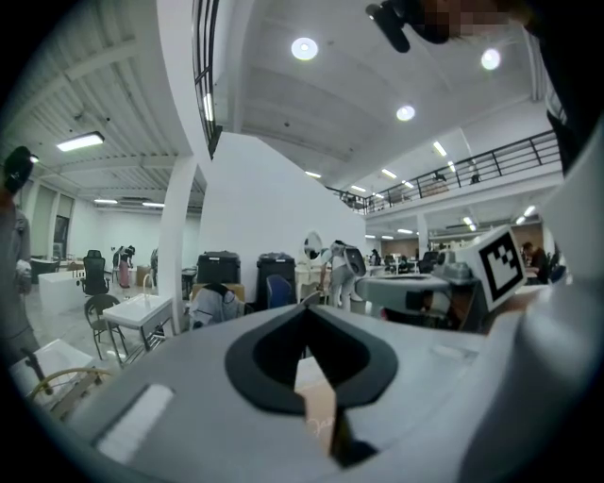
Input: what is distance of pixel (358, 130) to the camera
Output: 494.4 centimeters
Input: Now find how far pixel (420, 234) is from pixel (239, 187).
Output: 525.4 centimeters
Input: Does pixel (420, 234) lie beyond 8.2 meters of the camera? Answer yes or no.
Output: No
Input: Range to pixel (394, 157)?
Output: 498.4 centimeters
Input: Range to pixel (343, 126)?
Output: 486.7 centimeters
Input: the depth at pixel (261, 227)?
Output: 262.0 centimeters
